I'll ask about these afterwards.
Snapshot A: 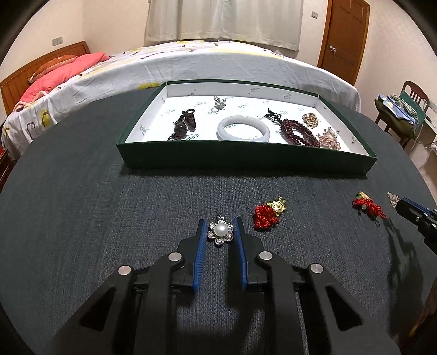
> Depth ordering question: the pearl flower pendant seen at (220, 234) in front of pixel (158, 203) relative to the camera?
Yep
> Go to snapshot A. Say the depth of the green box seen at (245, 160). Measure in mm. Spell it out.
One hundred sixty-one millimetres
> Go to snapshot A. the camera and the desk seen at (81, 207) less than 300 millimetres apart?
Yep
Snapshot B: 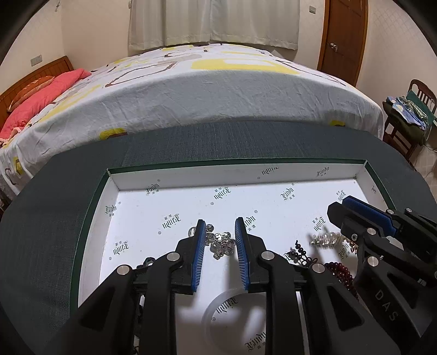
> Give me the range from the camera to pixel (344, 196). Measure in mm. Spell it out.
One hundred sixty-seven millimetres
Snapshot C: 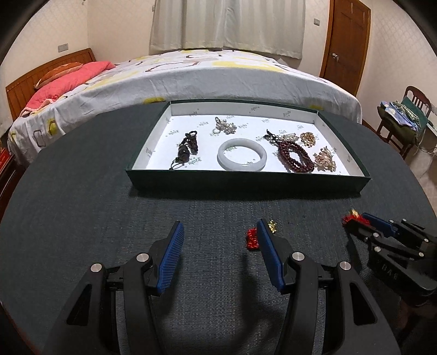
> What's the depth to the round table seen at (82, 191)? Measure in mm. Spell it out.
One hundred eighty-six millimetres
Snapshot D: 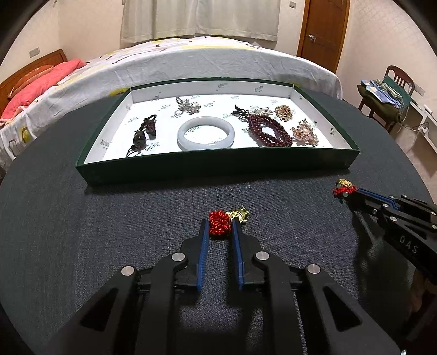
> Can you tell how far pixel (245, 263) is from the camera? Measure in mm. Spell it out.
Seventy-three millimetres
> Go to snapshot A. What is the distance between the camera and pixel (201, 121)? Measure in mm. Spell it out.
Two hundred thirty millimetres
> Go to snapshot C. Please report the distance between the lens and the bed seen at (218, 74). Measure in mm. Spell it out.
Four hundred thirty-nine millimetres
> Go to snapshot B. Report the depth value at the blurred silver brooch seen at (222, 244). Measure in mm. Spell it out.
One hundred thirty-eight millimetres
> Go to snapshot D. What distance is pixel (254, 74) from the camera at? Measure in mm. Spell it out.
Four hundred thirty-four millimetres
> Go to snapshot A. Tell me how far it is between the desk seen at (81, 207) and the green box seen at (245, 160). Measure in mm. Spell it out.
One hundred eighty-one millimetres
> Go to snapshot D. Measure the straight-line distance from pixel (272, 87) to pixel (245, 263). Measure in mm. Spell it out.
Three hundred twenty-four millimetres
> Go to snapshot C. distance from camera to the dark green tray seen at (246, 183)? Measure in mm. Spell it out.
One hundred seventy-seven millimetres
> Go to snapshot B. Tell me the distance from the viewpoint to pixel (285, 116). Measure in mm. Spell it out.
Three hundred thirty-one millimetres
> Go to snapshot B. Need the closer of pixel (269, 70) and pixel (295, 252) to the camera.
Pixel (295, 252)
